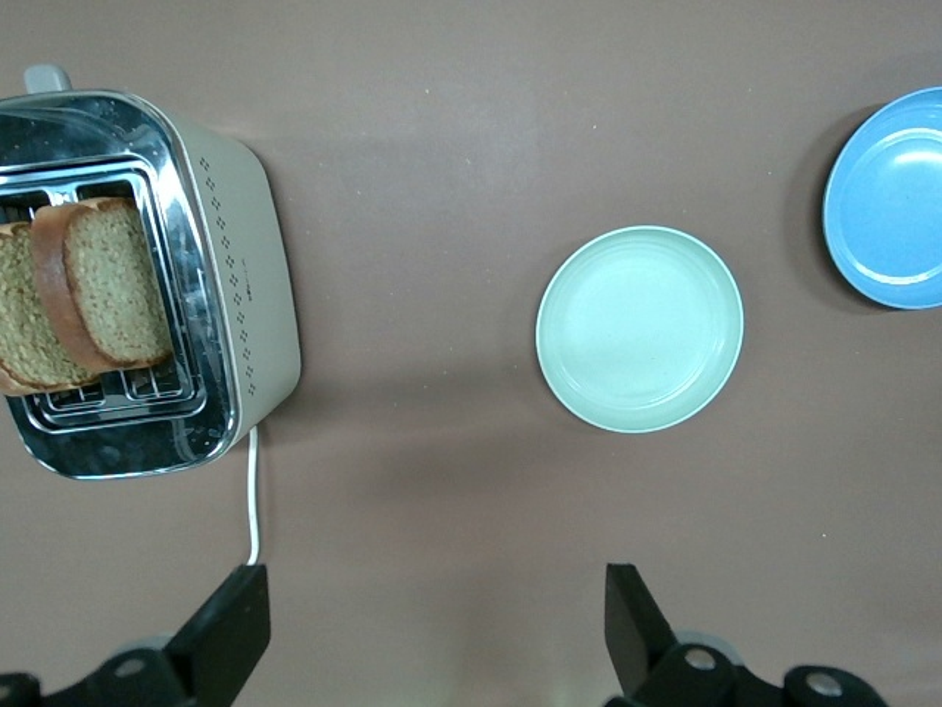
The real width of the pale green plate at pixel (639, 323) is roughly 20 centimeters.
The vector from the blue plate at pixel (885, 184) to the pale green plate at pixel (639, 323) has a length of 26 centimeters.
